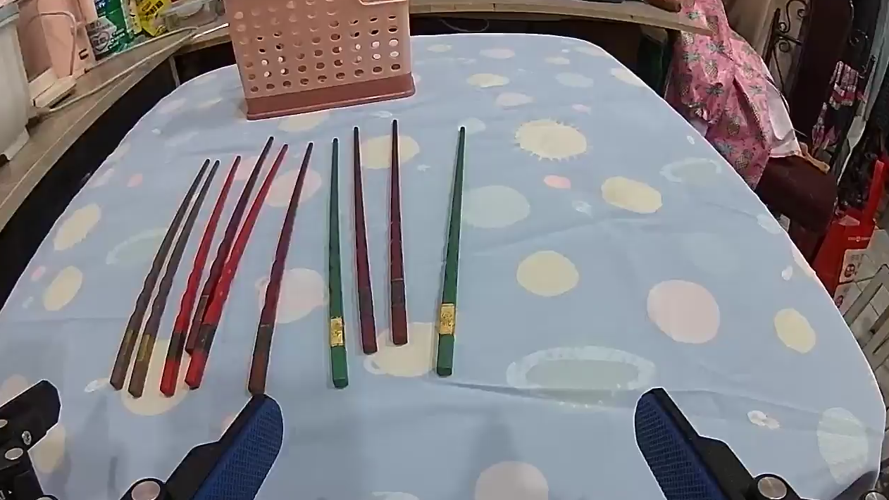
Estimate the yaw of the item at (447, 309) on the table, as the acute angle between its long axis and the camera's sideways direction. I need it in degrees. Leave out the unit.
86
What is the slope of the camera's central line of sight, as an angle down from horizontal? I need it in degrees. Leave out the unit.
43
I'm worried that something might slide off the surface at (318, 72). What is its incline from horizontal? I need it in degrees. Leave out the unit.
89
